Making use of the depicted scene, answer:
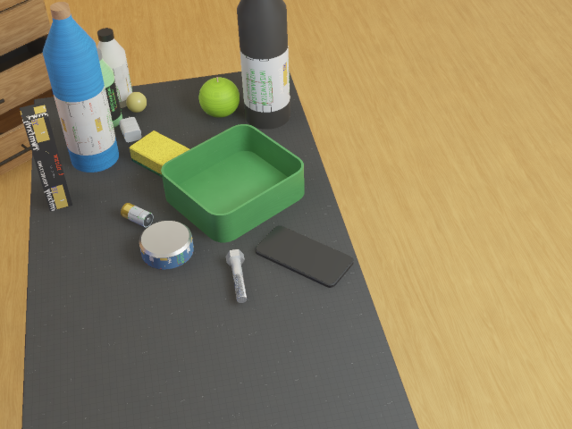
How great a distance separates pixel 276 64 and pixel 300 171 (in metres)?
0.224

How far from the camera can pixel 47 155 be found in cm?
139.2

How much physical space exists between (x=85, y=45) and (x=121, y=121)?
0.243 meters

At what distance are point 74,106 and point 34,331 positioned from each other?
0.396m

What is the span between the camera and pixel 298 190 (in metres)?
1.451

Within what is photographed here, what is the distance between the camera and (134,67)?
9.611 feet

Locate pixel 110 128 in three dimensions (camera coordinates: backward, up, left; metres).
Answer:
(-1.515, 0.154, 0.313)

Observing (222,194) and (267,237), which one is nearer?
(267,237)

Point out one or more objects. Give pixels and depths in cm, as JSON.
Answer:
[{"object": "box", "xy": [46, 155], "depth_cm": 139.1}, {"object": "bottle", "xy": [79, 93], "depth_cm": 142.6}]

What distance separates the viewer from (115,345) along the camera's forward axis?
1247 mm

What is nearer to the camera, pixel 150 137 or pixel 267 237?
pixel 267 237

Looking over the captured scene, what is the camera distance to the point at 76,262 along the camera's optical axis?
1.375m

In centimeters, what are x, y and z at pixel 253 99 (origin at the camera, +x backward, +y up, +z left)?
(-158.0, 21.4, 6.1)

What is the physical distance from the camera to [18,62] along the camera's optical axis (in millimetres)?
2718

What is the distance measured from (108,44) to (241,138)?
1.045 ft

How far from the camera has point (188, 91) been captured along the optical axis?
1.720 meters

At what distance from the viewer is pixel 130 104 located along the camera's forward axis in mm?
1646

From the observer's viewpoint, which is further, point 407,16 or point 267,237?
point 407,16
